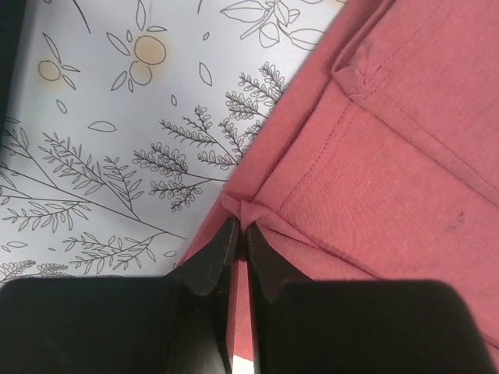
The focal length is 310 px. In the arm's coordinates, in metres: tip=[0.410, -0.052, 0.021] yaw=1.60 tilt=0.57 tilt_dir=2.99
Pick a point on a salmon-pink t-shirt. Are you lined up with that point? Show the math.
Salmon-pink t-shirt: at (390, 171)
Spot straight below the gripper: (240, 226)
Gap right in the picture ≈ 0.075 m
Gap up in the picture ≈ 0.026 m
Picture right, in the arm's axes = (cos(yaw), sin(yaw)) = (cos(1.60), sin(1.60)) = (-0.029, 1.000)
Picture up, in the arm's axes = (-sin(yaw), cos(yaw)) = (-1.000, -0.029)
Move = gap right · picture right + gap up · picture up = 0.075 · (-0.029, 1.000) + 0.026 · (-1.000, -0.029) = (-0.028, 0.074) m
New position = tip + move = (0.410, -0.052) + (-0.028, 0.074) = (0.382, 0.022) m
Distance to move = √((-0.028)² + 0.074²) = 0.079 m
Lined up (within 0.02 m)? 0.079 ≥ 0.02, so no
